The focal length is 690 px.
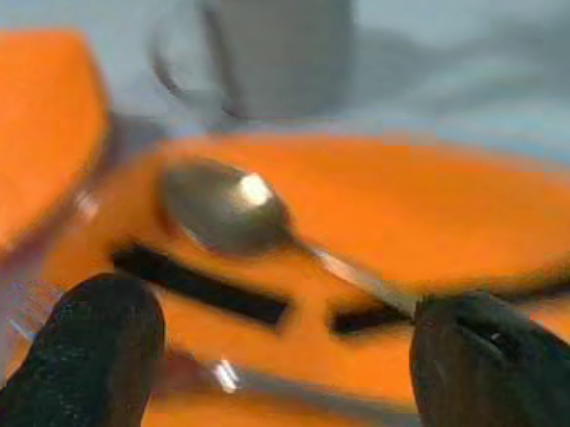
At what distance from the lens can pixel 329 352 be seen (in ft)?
0.786

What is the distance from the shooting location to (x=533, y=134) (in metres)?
0.316

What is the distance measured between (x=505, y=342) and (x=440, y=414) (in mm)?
18

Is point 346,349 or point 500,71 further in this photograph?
point 500,71

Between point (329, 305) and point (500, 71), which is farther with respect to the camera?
point (500, 71)

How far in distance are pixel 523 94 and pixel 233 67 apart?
0.139 metres

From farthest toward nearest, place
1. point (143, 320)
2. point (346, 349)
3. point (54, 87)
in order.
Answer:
point (54, 87), point (346, 349), point (143, 320)

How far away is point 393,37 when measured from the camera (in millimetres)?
387

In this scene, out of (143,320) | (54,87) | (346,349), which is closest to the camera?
(143,320)

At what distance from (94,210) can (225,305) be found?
75mm

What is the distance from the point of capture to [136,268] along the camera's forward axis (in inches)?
10.70

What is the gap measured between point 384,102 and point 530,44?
89 millimetres

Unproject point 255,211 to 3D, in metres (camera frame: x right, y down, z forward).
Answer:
(-0.012, 0.000, 0.273)

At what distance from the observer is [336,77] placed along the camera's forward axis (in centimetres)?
34.0

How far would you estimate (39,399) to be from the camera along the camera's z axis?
63 mm

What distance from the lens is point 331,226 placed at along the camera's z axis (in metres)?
0.282

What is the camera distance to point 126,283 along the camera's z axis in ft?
0.294

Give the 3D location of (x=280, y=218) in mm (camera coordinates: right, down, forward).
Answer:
(-2, 2, 275)

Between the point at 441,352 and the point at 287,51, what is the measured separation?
24.8 cm

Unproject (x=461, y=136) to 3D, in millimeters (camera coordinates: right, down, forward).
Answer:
(79, -34, 320)

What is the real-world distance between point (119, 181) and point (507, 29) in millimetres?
226

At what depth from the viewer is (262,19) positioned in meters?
0.309
